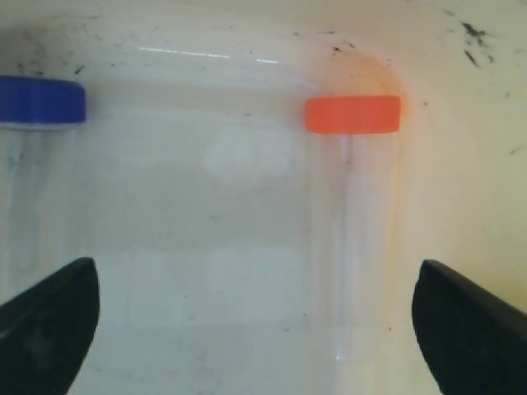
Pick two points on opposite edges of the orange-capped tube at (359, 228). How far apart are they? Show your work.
True size ≈ 3.6 cm
Edges: (310, 228), (388, 228)
Size in pixels = 388 - 310 = 78 px
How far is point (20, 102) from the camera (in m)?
0.130
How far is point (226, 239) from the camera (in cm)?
16.7
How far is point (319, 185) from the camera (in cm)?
17.2
